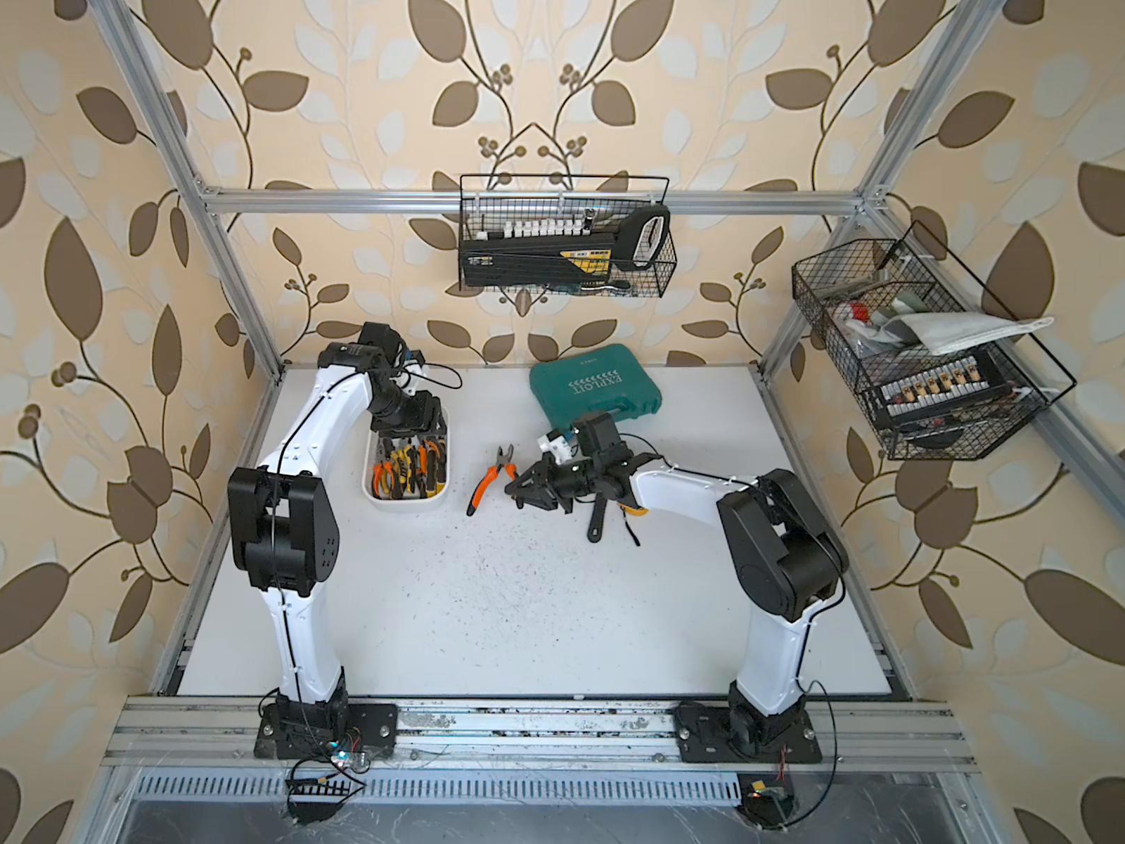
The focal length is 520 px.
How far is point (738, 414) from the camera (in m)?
1.16
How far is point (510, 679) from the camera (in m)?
0.81
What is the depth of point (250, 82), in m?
0.81
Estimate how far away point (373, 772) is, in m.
0.72
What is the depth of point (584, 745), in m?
0.75
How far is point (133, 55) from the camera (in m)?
0.76
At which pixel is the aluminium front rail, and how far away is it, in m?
(145, 733), 0.766 m
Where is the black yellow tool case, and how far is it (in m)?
(489, 261), 0.846 m
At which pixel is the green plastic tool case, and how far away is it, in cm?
(606, 383), 113.3 cm
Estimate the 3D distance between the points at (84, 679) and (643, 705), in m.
0.80
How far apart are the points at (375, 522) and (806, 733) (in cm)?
75.8
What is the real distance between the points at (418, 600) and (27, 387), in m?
0.62
